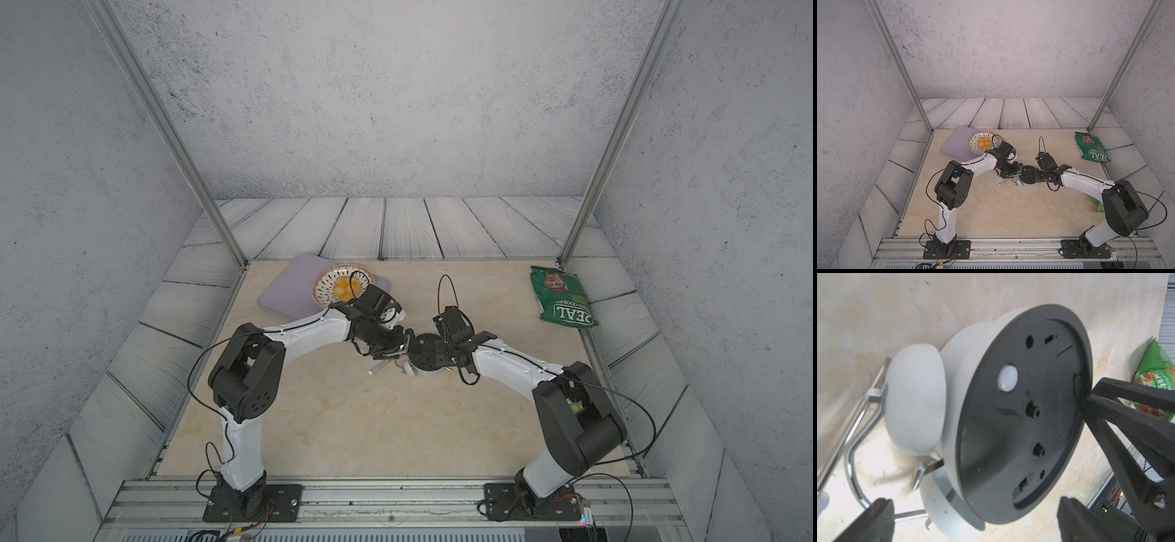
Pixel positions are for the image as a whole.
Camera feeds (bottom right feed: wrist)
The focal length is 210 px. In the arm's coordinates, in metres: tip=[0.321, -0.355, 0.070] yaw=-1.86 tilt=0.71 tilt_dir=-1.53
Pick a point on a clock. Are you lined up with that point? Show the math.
Clock: pixel (1019, 414)
Where the gripper would land if it went straight down: (968, 502)
Offset right in the image ≈ 0.032 m
Offset up in the image ≈ 0.032 m
Image right, in the arm's axes = (cos(yaw), sin(yaw)) = (cos(-1.86), sin(-1.86)) = (-0.285, -0.958)
Image up, in the arm's axes = (-sin(yaw), cos(yaw)) = (0.958, -0.285)
Move = offset right · image right + offset up · image up = 0.032 · (-0.285, -0.958) + 0.032 · (0.958, -0.285) = (0.022, -0.040) m
Target = tip + move = (0.321, -0.355) + (0.022, -0.040) = (0.343, -0.395) m
Distance to move = √(0.022² + (-0.040)²) = 0.046 m
Lined up (within 0.02 m)? 0.046 ≥ 0.02, so no
